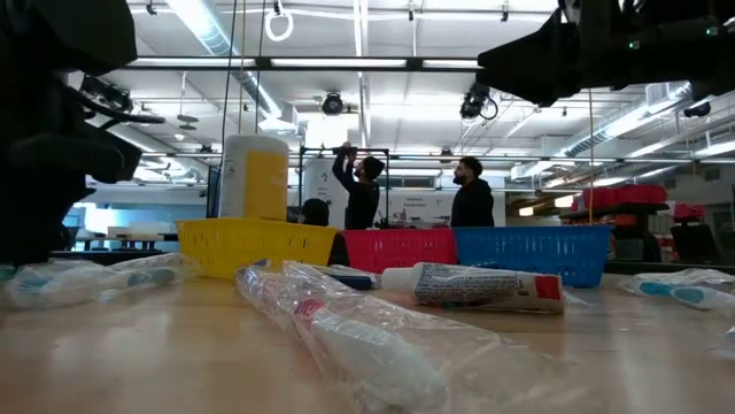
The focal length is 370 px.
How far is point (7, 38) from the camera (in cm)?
26.1
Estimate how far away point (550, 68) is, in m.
0.339
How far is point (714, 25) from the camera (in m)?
0.327
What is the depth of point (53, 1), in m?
0.236
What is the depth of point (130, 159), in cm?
34.8
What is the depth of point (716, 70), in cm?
33.1
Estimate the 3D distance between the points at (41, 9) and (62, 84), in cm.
8.6
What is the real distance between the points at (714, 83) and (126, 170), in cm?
53.4
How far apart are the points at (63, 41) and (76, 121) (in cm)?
8.2
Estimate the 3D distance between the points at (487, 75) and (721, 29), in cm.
19.9
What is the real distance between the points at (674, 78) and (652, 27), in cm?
5.4
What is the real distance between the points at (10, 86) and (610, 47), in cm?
45.4
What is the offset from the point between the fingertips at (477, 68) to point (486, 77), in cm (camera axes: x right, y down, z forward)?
1.7, 0.2, 2.4
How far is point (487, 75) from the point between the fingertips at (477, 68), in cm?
3.0
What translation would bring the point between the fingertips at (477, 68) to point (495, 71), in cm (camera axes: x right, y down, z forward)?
2.7, -0.4, 2.2
